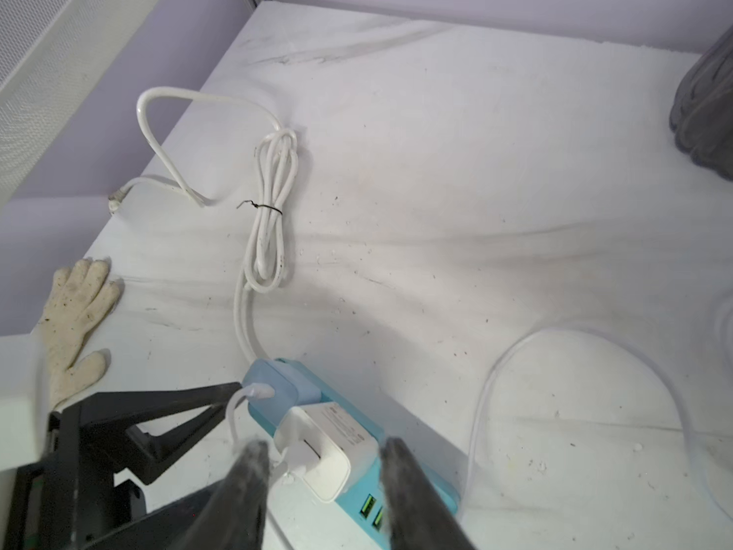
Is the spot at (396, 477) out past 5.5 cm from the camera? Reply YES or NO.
YES
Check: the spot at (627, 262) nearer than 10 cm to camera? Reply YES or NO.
NO
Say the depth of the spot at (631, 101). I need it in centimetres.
29.7
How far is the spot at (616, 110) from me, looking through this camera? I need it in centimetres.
29.8
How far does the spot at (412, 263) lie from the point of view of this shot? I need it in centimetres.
29.5
